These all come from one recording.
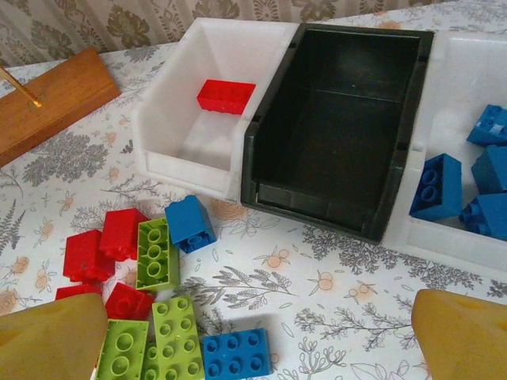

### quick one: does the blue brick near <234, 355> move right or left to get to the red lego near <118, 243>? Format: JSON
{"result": "left"}

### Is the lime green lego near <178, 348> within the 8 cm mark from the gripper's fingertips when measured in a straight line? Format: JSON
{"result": false}

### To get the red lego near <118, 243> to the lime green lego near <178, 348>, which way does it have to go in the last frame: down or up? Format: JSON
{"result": "down"}

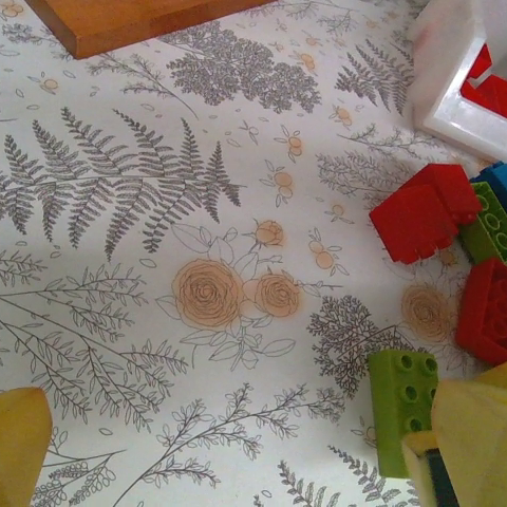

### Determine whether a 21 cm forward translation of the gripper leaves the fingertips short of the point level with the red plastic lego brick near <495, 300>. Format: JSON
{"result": false}

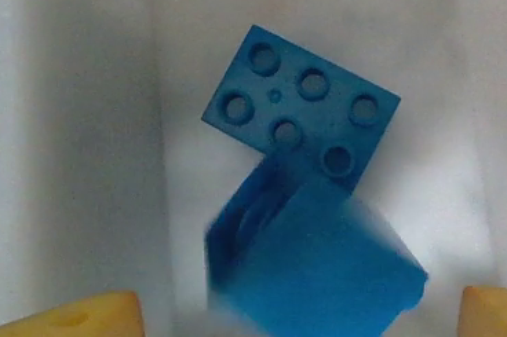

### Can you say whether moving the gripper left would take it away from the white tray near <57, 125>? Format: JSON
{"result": false}

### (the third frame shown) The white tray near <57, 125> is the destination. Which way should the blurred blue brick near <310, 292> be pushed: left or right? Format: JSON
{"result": "left"}

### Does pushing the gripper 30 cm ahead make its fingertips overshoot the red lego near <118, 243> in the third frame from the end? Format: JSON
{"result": true}

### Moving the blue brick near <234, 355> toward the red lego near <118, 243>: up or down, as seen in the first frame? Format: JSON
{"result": "up"}

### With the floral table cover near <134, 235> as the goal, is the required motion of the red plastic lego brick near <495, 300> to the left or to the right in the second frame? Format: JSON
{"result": "left"}

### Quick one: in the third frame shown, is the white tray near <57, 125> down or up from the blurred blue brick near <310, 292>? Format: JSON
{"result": "up"}

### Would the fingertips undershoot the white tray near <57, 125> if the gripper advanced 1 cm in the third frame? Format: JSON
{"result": true}

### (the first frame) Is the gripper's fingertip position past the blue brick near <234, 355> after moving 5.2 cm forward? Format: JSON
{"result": false}

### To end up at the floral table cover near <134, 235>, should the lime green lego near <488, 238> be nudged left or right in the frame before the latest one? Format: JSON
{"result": "left"}

